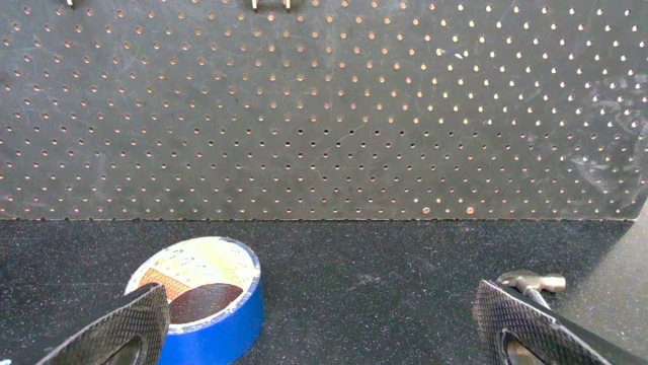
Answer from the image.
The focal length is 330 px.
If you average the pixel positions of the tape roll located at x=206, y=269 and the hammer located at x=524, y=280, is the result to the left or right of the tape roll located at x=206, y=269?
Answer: Right
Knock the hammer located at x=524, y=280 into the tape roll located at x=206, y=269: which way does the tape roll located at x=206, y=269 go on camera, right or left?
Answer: Left
